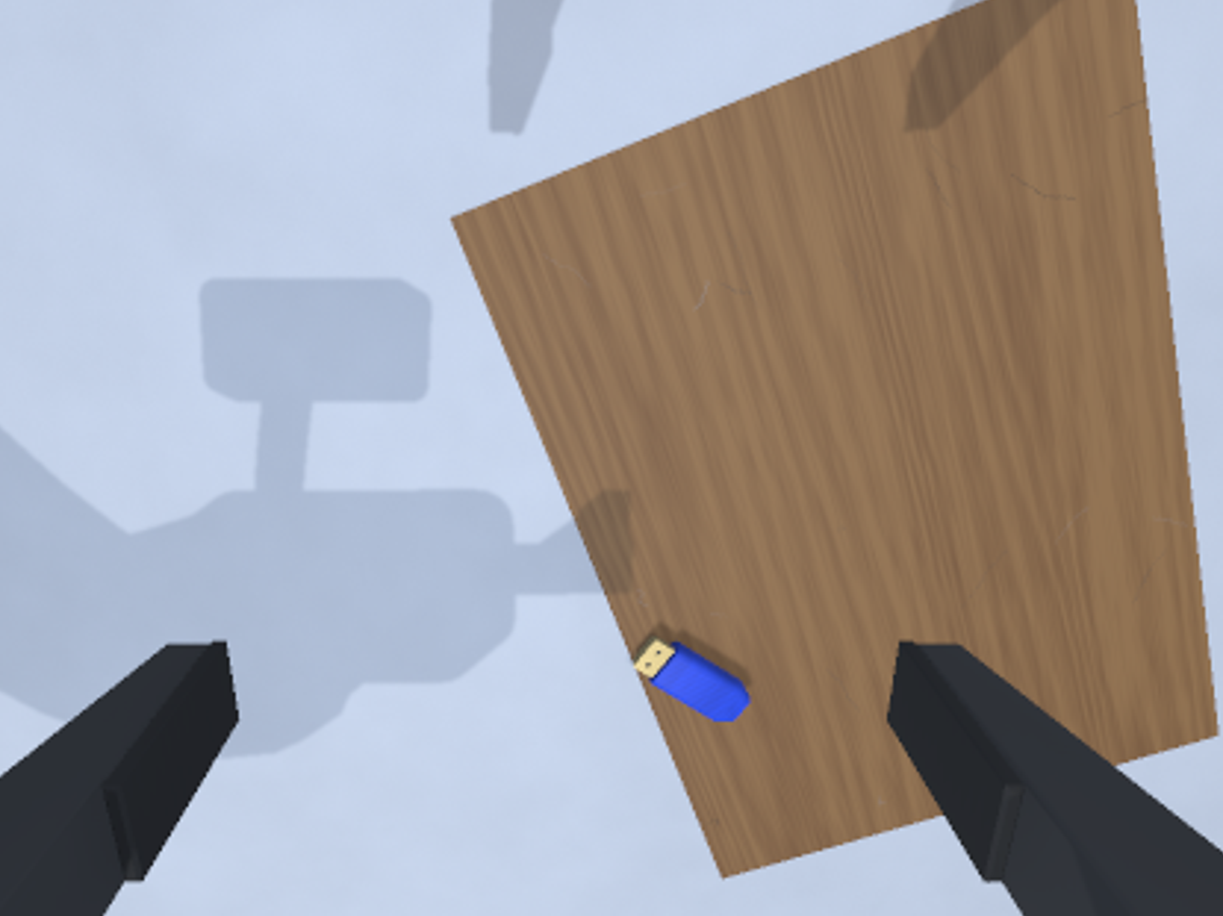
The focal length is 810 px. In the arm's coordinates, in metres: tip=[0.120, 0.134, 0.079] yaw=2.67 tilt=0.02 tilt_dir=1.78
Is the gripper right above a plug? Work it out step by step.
Plug: at (694, 678)
Spot straight below the gripper: (557, 412)
Gap right in the image ≈ 0.050 m
Gap up in the image ≈ -0.100 m
Image right, in the arm's axes = (cos(yaw), sin(yaw)) = (cos(2.67), sin(2.67)) = (-0.891, 0.454)
Image up, in the arm's axes = (-sin(yaw), cos(yaw)) = (-0.454, -0.891)
Move = gap right * image right + gap up * image up = 0.050 * (-0.891, 0.454) + (-0.100) * (-0.454, -0.891) = (0.001, 0.112) m
Target = tip + move = (0.120, 0.134) + (0.001, 0.112) = (0.121, 0.246) m
Distance to move = sqrt(0.001^2 + 0.112^2) = 0.112 m
Lined up (within 0.02 m)? 0.112 >= 0.02, so no
